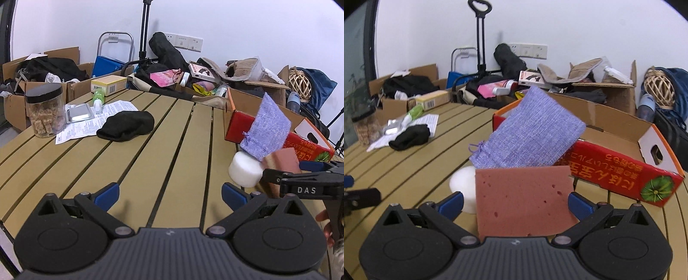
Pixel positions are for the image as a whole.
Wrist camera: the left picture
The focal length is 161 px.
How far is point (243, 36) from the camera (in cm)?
76.8
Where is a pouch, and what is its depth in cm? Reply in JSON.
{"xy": [265, 128], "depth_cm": 25.5}
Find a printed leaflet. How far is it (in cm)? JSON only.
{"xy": [85, 122], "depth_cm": 32.0}
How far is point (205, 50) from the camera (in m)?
0.891
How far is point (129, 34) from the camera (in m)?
0.894
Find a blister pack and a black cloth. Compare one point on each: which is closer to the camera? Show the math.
Blister pack: at (78, 113), depth ≈ 34.1 cm
Black cloth: at (126, 126), depth ≈ 29.4 cm
Compare the depths: 29.4 < 34.1
Answer: black cloth
